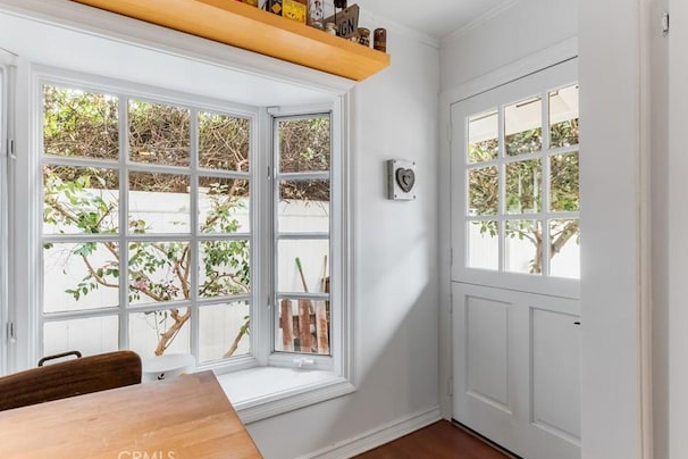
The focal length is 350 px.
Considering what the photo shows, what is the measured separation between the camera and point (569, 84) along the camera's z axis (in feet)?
5.25

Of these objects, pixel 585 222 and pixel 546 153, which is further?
pixel 546 153

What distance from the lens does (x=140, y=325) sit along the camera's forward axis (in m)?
1.70

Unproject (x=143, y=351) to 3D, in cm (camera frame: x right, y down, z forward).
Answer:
(-97, 59, 171)

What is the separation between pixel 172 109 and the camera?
178 cm

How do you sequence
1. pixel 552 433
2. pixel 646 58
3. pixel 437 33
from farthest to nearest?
pixel 437 33 → pixel 552 433 → pixel 646 58

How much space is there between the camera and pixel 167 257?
176 cm

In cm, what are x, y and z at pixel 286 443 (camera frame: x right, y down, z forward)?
(-27, 102, 170)

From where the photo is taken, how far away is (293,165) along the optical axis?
203 centimetres

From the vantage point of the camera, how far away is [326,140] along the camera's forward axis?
1998 mm

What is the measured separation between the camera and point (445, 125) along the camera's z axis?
2175mm

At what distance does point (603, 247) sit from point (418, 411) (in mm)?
1579

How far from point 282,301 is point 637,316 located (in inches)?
62.7

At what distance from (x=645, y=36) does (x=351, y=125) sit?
1.21 meters

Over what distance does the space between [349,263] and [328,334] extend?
457mm

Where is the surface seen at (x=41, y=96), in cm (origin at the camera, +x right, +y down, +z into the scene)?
(-126, -56, 147)

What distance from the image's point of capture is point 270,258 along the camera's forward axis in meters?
2.03

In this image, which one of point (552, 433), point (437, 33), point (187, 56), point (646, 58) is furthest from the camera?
point (437, 33)

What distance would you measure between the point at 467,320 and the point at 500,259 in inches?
17.0

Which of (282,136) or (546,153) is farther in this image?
(282,136)

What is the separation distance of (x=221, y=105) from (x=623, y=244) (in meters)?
1.83

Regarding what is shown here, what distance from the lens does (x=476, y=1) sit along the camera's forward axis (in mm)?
1826
